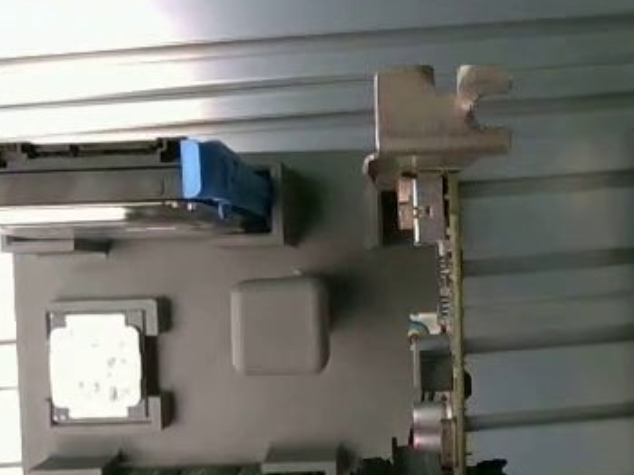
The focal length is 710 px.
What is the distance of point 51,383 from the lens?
352 mm

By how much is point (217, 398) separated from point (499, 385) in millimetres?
143

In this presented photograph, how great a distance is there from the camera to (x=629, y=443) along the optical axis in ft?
1.134

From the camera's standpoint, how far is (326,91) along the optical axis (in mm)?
367

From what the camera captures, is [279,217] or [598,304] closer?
[279,217]

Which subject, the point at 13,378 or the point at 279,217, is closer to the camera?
the point at 279,217

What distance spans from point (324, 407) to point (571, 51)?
22.0 centimetres

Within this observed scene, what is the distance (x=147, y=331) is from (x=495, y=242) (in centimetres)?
17.8

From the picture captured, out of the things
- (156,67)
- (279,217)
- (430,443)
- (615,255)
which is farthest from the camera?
(156,67)

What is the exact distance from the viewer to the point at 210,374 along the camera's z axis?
14.22 inches

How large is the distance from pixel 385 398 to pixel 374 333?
0.109 feet

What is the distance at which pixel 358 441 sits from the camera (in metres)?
0.354

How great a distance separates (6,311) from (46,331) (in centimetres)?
2.9

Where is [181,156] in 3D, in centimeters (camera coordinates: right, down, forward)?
(-3.7, -2.2, 20.4)

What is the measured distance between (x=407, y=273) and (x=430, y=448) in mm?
207

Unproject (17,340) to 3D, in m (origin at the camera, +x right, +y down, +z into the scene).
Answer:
(-0.149, 0.052, 0.369)

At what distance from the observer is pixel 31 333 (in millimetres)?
367

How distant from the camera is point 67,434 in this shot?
0.354 m

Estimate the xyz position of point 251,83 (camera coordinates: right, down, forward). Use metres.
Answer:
(-0.032, -0.078, 0.371)

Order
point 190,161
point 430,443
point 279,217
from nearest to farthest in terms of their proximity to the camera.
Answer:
point 430,443 < point 190,161 < point 279,217

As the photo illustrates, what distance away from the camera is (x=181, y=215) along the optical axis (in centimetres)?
23.1

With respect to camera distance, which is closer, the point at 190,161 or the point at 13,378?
the point at 190,161

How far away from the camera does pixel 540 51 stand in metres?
0.357
